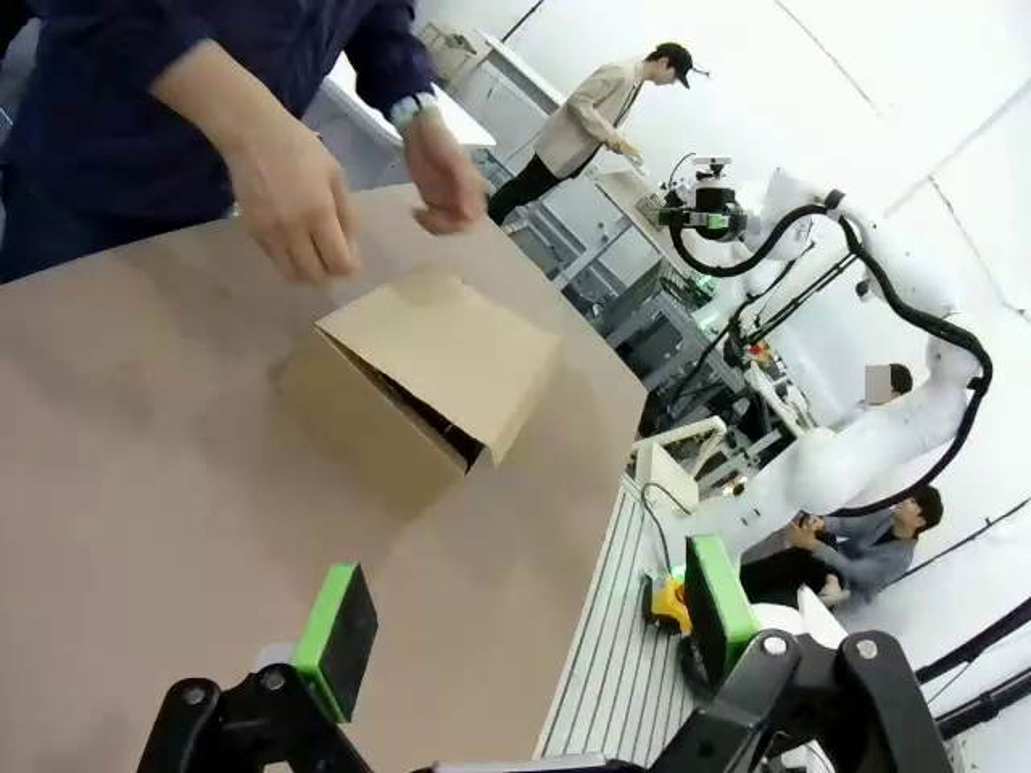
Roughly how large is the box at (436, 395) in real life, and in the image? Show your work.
Real size ≈ 19.8 cm
Edges: (318, 322), (511, 442)
Size in the image = √((511 − 318)² + (442 − 322)²) = 227 px
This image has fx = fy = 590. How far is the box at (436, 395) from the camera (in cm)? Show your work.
Depth = focal length × real size ÷ size in the image = 590 × 19.8 ÷ 227 = 51.5 cm
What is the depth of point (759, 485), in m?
0.978
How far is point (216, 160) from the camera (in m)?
0.561
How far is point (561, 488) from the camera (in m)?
0.741
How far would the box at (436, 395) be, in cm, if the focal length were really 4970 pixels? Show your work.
Depth = focal length × real size ÷ size in the image = 4970 × 19.8 ÷ 227 = 433.5 cm
